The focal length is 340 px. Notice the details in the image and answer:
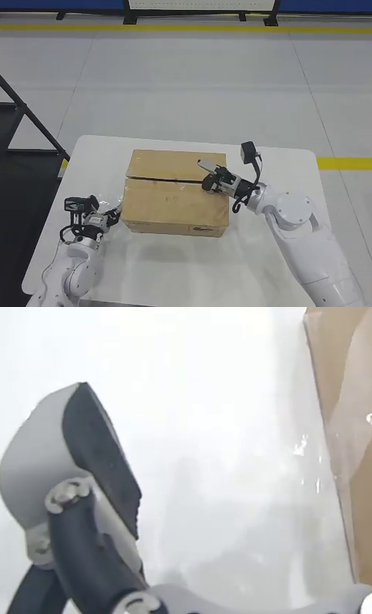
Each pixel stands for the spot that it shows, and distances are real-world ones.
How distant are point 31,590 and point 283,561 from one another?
0.476 ft

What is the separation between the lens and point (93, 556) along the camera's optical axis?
7.5 cm

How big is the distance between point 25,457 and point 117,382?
16.2cm

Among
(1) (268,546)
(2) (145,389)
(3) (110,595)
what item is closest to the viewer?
(3) (110,595)

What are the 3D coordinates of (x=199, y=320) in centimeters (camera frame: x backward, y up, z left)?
(-26.0, 11.0, -0.9)

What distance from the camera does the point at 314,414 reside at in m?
0.232

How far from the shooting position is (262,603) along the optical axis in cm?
19.1

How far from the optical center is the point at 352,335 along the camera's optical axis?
17.7cm

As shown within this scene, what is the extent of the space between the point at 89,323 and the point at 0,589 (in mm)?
173

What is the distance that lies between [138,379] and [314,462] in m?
0.134

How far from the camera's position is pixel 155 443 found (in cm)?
22.2

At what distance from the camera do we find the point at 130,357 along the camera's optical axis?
0.805 ft

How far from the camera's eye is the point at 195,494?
21.2cm

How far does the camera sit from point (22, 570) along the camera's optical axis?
199mm

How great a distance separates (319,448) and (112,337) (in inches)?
6.69

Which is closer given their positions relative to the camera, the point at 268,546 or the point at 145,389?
the point at 268,546

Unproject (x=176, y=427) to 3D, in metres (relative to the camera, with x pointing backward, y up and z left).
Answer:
(-0.227, 0.021, 0.006)

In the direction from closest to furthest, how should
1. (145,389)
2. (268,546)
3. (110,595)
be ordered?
(110,595) → (268,546) → (145,389)

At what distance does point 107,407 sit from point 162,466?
54mm

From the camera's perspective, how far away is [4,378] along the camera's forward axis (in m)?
0.236

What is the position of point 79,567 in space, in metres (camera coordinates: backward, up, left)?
(-0.074, -0.020, 0.020)

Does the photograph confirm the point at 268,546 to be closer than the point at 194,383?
Yes
